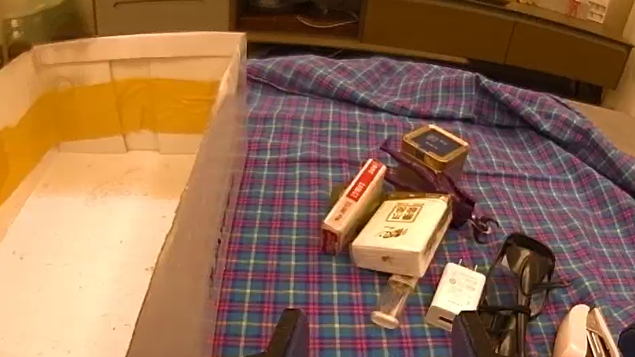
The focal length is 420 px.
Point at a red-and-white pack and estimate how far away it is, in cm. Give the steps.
Location: (360, 198)
Edges: (323, 250), (384, 165)
Span in the image = √((384 - 323)² + (250 - 165)²) = 105 px
True span ≈ 7.7 cm
Distance from the camera = focal length × true span / span in the image = 420 × 7.7 / 105 = 30.8 cm
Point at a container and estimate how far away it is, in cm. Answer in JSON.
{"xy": [33, 275], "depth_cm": 24.2}
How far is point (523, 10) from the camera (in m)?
1.446
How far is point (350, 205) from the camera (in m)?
0.296
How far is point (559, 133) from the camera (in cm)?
46.0
